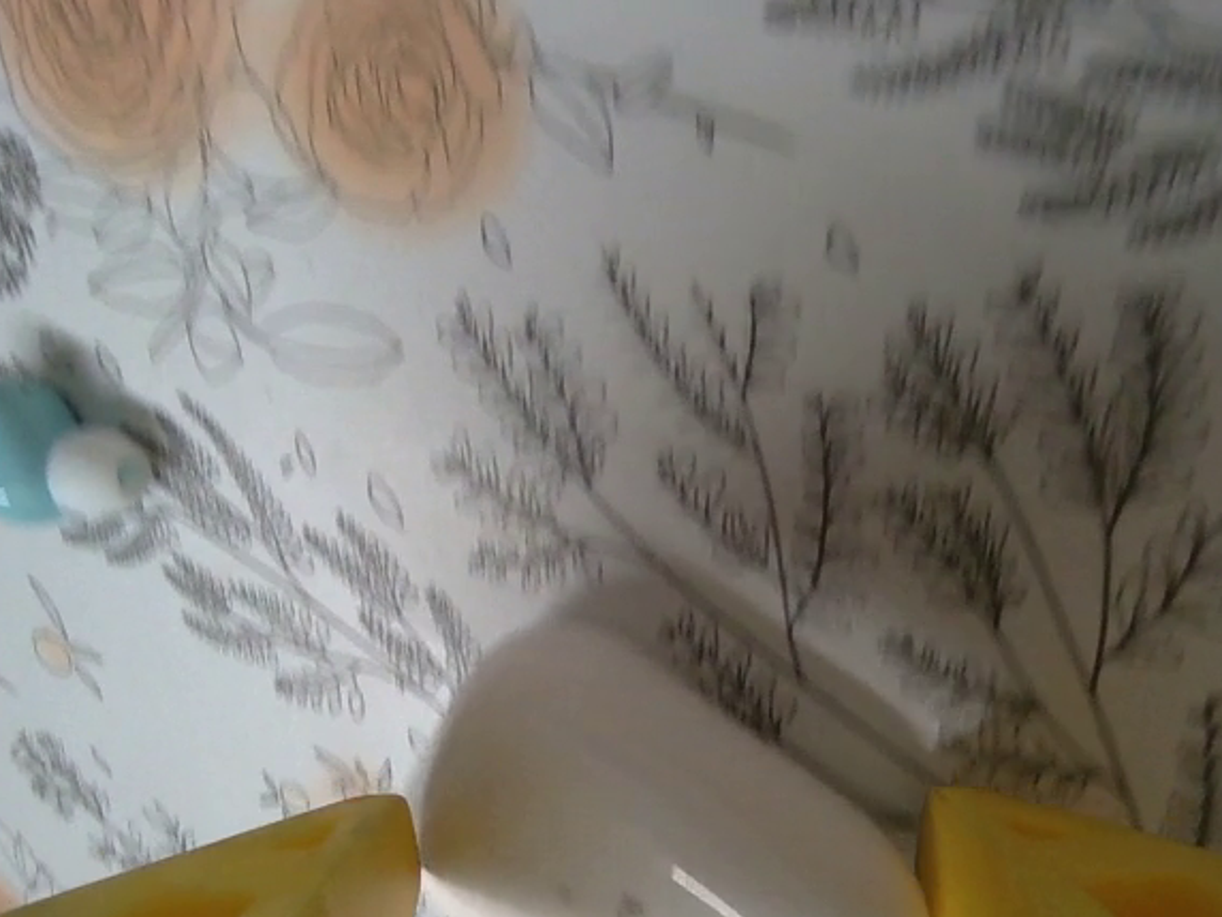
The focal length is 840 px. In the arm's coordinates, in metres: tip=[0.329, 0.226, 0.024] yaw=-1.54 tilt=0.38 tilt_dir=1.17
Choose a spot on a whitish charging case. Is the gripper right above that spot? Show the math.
Whitish charging case: pixel (652, 836)
Going straight down, the gripper lands at: (668, 830)
Gap right in the image ~ 0.000 m
Gap up in the image ~ 0.003 m
Image right, in the arm's axes = (cos(yaw), sin(yaw)) = (cos(-1.54), sin(-1.54)) = (0.031, -1.000)
Image up, in the arm's axes = (-sin(yaw), cos(yaw)) = (1.000, 0.031)
Move = gap right * image right + gap up * image up = 0.000 * (0.031, -1.000) + 0.003 * (1.000, 0.031) = (0.003, 0.000) m
Goal = tip + move = (0.329, 0.226) + (0.003, 0.000) = (0.332, 0.226) m
Distance to move = sqrt(0.003**2 + 0.000**2) = 0.003 m
Lined up (within 0.02 m)? 0.003 < 0.02, so yes
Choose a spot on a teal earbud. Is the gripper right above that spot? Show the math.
Teal earbud: pixel (33, 454)
Going straight down, the gripper lands at: (668, 830)
Gap right in the image ~ -0.091 m
Gap up in the image ~ 0.038 m
Image right, in the arm's axes = (cos(yaw), sin(yaw)) = (cos(-1.54), sin(-1.54)) = (0.031, -1.000)
Image up, in the arm's axes = (-sin(yaw), cos(yaw)) = (1.000, 0.031)
Move = gap right * image right + gap up * image up = -0.091 * (0.031, -1.000) + 0.038 * (1.000, 0.031) = (0.035, 0.092) m
Goal = tip + move = (0.329, 0.226) + (0.035, 0.092) = (0.364, 0.318) m
Distance to move = sqrt(0.035**2 + 0.092**2) = 0.098 m
Lined up (within 0.02 m)? 0.098 >= 0.02, so no
